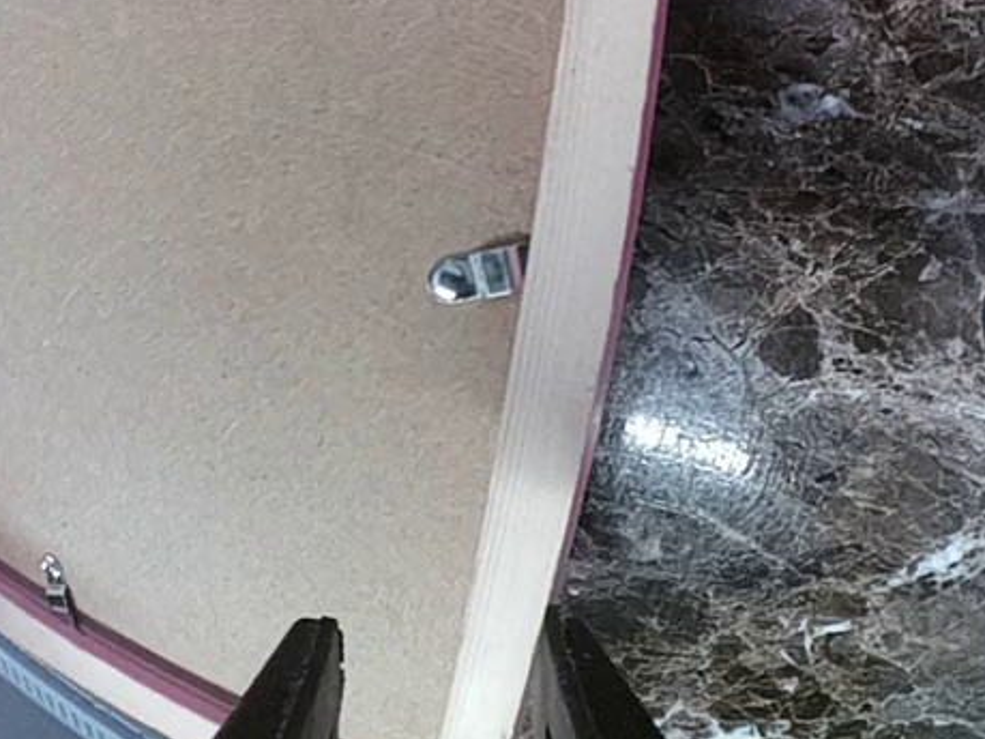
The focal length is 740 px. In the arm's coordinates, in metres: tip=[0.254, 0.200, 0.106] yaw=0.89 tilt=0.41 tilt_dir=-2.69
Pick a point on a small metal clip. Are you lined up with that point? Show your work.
Small metal clip: pixel (471, 276)
Going straight down, the gripper lands at: (509, 520)
Gap right in the picture ≈ -0.020 m
Gap up in the picture ≈ 0.034 m
Picture right, in the arm's axes = (cos(yaw), sin(yaw)) = (cos(0.89), sin(0.89)) = (0.629, 0.777)
Picture up, in the arm's axes = (-sin(yaw), cos(yaw)) = (-0.777, 0.629)
Move = gap right * picture right + gap up * picture up = -0.020 * (0.629, 0.777) + 0.034 * (-0.777, 0.629) = (-0.039, 0.006) m
Target = tip + move = (0.254, 0.200) + (-0.039, 0.006) = (0.215, 0.206) m
Distance to move = sqrt((-0.039)^2 + 0.006^2) = 0.039 m
Lined up (within 0.02 m)? 0.039 >= 0.02, so no
